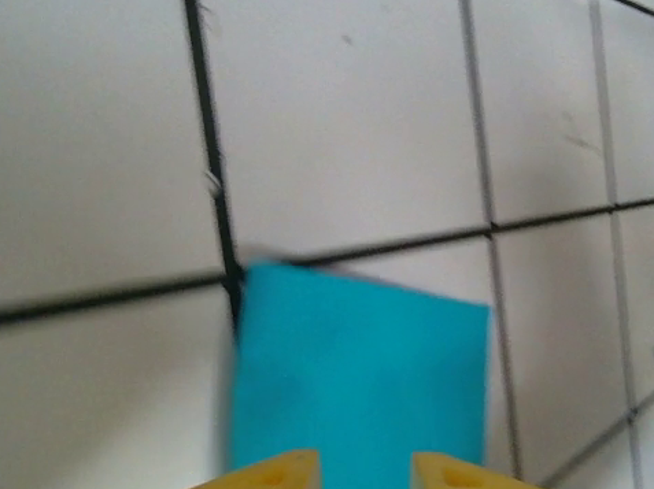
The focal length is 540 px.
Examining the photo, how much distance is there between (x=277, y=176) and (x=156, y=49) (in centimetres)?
3.7

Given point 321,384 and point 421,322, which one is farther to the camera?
point 421,322

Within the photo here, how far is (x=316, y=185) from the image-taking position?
0.452 ft

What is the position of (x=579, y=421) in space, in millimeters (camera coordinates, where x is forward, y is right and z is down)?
(216, 105, 74)

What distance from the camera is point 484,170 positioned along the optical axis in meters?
0.18

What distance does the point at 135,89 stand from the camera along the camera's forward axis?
0.11 m

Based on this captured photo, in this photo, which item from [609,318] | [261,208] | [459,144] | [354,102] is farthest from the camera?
[609,318]

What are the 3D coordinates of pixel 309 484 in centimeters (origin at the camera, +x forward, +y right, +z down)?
(7.5, -0.3, 3.4)

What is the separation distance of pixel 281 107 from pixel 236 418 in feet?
0.24

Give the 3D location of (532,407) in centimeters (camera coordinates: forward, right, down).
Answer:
(19.4, 7.7, 6.1)

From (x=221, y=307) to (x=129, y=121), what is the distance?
0.138ft

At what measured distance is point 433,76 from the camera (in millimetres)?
170

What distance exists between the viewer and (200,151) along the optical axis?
0.390 ft

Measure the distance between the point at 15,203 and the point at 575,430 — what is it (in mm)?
212

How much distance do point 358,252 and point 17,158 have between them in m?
0.08

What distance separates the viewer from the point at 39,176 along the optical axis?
99 mm

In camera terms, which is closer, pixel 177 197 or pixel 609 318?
pixel 177 197

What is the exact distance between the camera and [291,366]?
129mm

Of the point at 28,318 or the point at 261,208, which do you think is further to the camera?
the point at 261,208

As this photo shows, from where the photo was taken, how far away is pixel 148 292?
0.11 m

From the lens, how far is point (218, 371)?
11.7cm

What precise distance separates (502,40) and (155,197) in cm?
14.3

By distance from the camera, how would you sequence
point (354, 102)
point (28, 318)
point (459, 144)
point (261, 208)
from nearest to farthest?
point (28, 318), point (261, 208), point (354, 102), point (459, 144)
